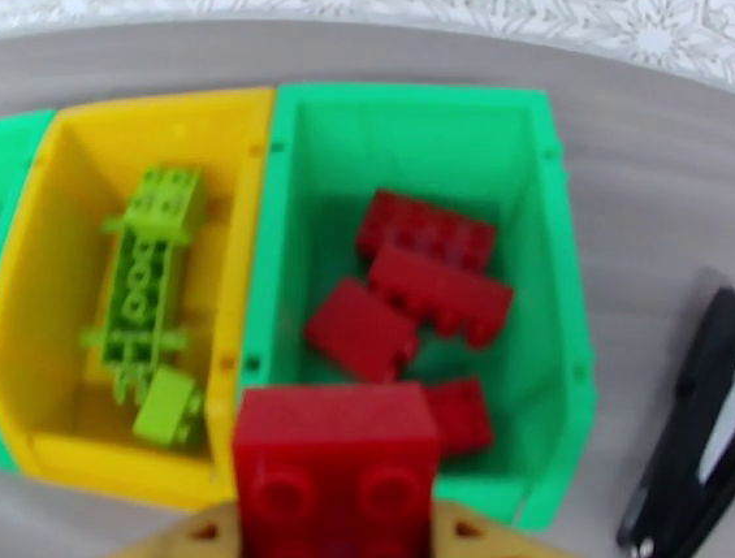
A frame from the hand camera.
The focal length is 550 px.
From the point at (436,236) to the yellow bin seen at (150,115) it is 14.6cm.
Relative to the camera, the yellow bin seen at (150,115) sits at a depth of 23.1cm.
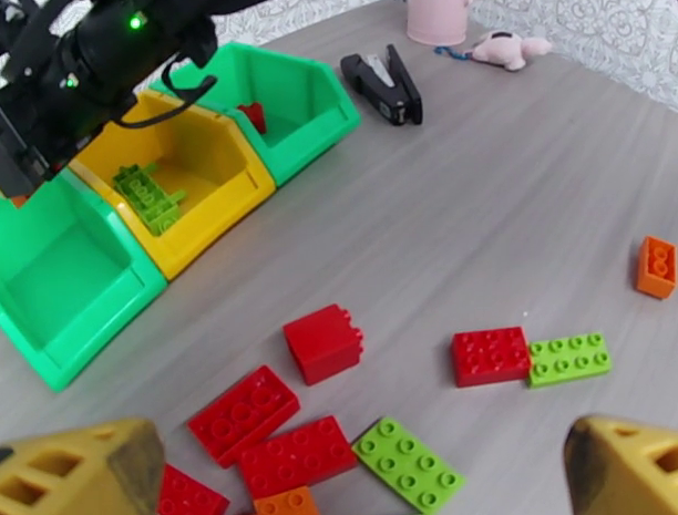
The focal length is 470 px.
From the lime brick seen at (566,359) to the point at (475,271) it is 10.3cm.
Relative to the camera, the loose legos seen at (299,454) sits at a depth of 24.5cm.
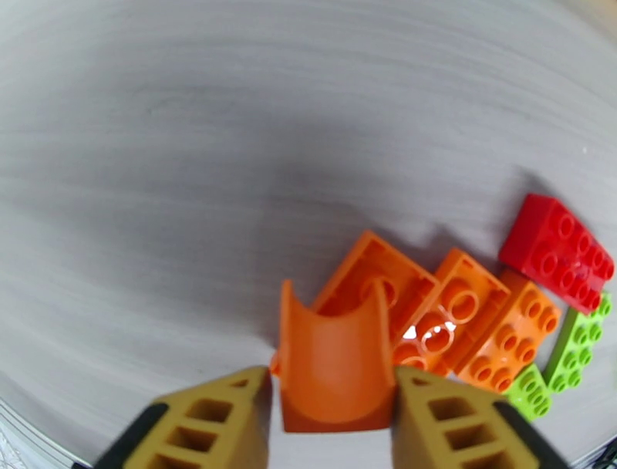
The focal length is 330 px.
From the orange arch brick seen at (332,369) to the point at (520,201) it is 10.1cm.
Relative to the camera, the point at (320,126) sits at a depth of 10.9cm.
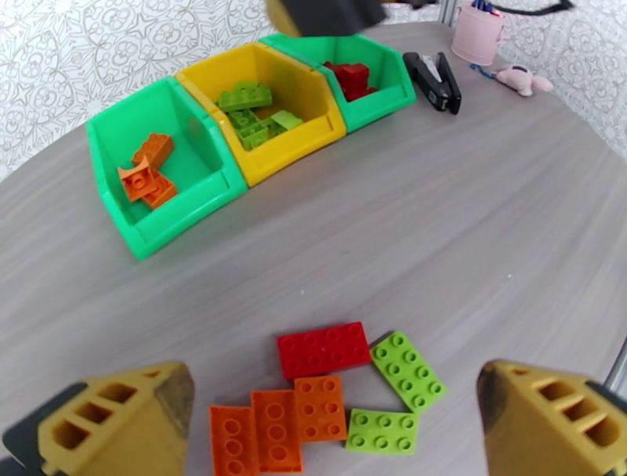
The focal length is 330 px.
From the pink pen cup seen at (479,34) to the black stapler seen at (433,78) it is 20.5cm.
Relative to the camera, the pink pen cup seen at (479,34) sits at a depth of 48.2cm.
